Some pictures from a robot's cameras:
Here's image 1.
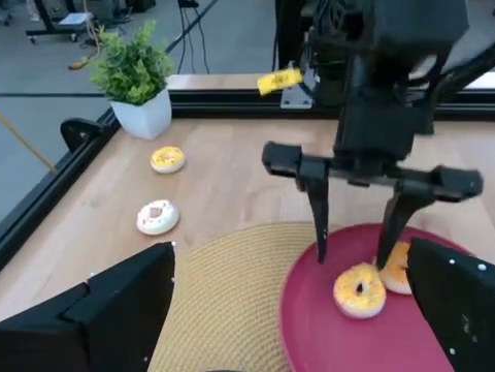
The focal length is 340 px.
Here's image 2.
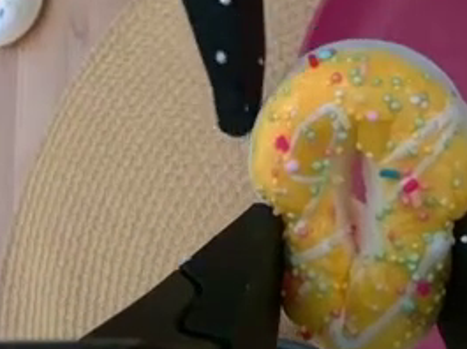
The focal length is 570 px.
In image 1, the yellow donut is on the right.
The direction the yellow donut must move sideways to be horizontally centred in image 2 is left.
